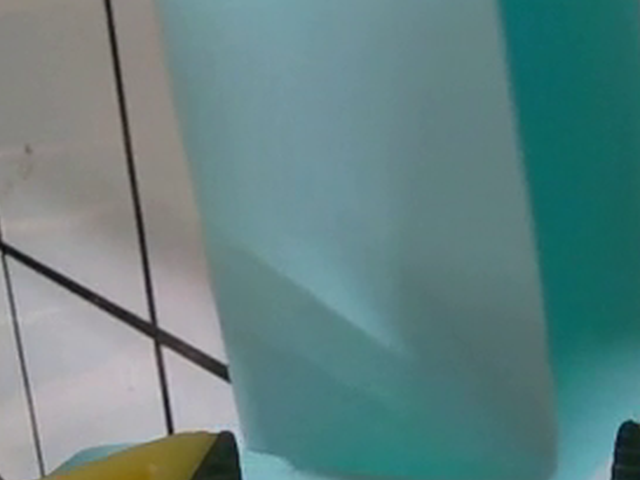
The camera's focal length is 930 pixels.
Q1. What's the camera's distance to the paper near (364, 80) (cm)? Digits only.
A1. 11.8

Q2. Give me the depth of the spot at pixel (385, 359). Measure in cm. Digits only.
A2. 13.1

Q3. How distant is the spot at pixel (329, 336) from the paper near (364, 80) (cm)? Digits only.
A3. 4.3

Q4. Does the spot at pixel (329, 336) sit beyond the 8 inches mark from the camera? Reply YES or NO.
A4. NO

